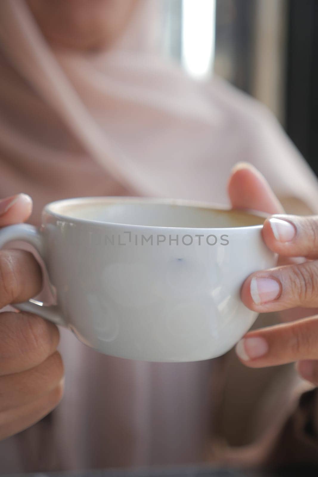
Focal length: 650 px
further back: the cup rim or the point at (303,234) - the cup rim
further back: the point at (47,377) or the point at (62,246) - the point at (47,377)
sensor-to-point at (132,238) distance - 213 millimeters
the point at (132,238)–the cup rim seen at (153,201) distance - 72 millimeters
